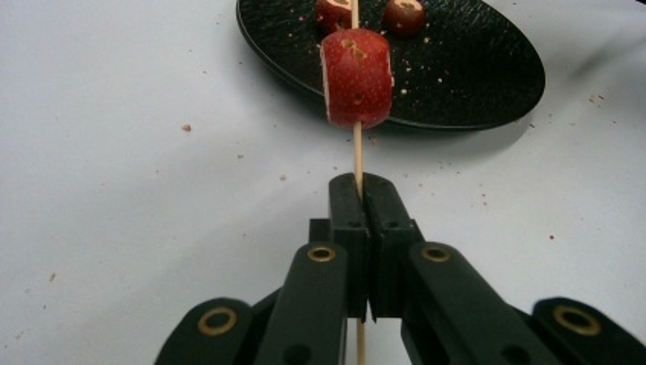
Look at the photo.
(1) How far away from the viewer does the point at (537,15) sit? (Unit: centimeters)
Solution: 33.3
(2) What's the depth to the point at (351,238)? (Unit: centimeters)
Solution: 7.7
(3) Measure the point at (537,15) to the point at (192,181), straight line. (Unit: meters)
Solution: 0.372
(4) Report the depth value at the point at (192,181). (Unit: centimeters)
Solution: 14.8
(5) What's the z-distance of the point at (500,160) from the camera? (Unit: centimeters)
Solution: 19.0
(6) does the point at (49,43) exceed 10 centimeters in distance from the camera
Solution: Yes
